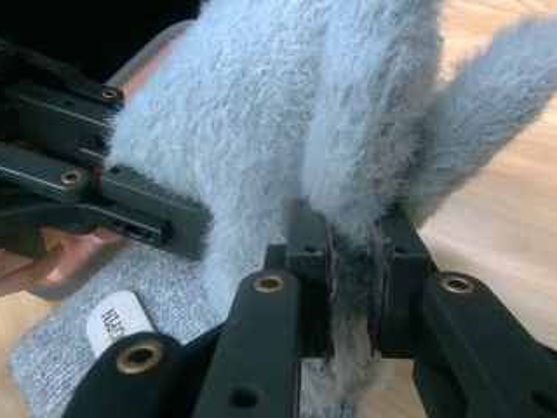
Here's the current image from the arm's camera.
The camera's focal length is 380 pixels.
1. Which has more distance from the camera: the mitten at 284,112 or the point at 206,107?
The point at 206,107.
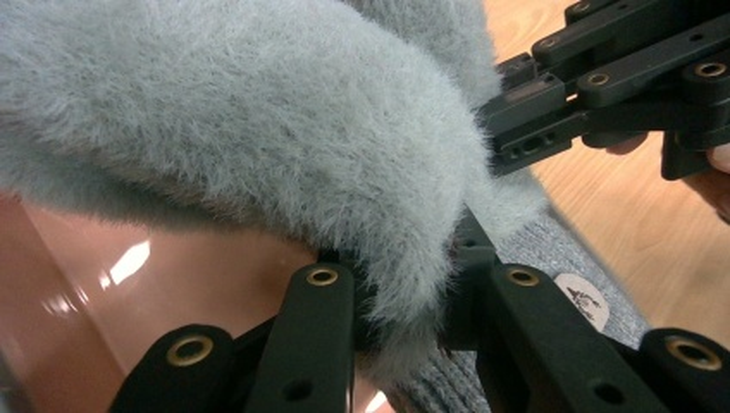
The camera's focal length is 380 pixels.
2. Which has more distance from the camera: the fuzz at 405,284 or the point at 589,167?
The point at 589,167.
